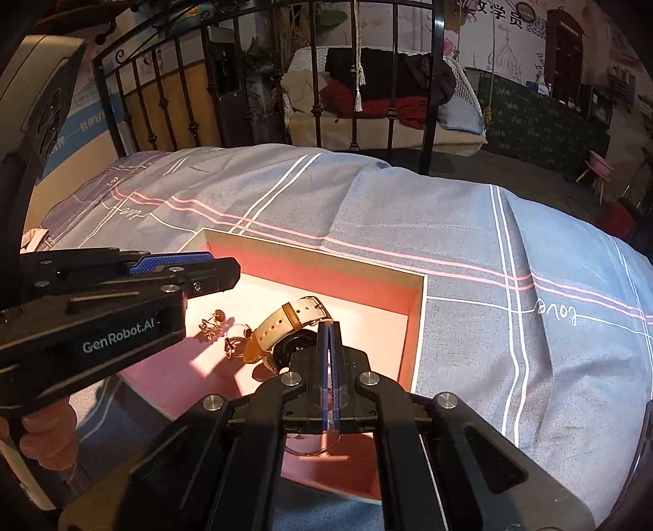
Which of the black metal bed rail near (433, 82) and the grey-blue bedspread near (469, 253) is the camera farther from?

the black metal bed rail

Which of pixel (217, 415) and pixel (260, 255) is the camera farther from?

pixel (260, 255)

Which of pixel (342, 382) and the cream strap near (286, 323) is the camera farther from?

the cream strap near (286, 323)

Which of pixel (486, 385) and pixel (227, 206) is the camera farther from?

pixel (227, 206)

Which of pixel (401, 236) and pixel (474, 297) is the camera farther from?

pixel (401, 236)

